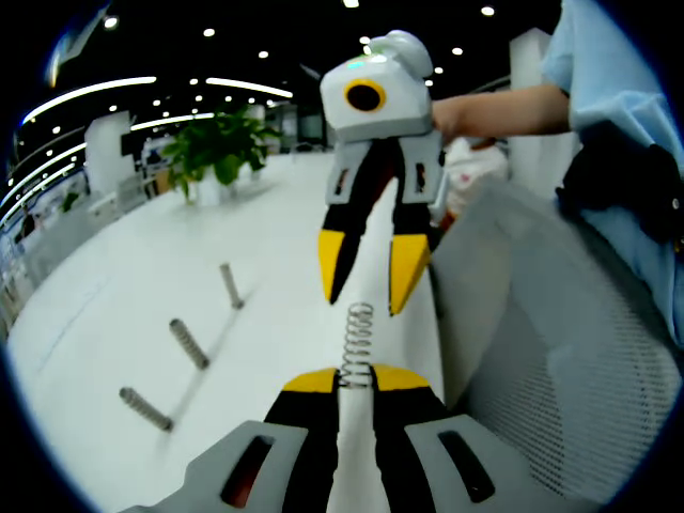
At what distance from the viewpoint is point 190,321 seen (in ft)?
0.695

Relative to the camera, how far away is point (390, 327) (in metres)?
0.220

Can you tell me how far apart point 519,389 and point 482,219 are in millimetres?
203

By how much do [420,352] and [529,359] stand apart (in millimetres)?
102

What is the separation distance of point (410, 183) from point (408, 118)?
0.155 ft

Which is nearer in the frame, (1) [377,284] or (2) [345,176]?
(2) [345,176]

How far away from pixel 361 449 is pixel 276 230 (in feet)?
1.249

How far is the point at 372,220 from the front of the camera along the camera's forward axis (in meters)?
0.452

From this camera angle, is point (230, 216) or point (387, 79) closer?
point (387, 79)

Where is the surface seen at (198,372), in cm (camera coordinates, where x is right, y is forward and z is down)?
(-14.1, 16.0, 10.3)

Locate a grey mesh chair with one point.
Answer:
(533,354)

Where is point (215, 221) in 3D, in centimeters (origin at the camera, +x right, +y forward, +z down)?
(-31.2, 46.1, -9.4)

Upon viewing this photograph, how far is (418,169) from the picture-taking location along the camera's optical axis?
14.3 cm

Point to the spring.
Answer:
[358,343]

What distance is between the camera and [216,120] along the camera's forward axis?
0.431 m

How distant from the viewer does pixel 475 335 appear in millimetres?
194

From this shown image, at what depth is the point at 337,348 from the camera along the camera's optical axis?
0.649 ft

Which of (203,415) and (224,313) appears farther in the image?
(224,313)

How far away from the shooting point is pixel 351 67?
10.8 cm
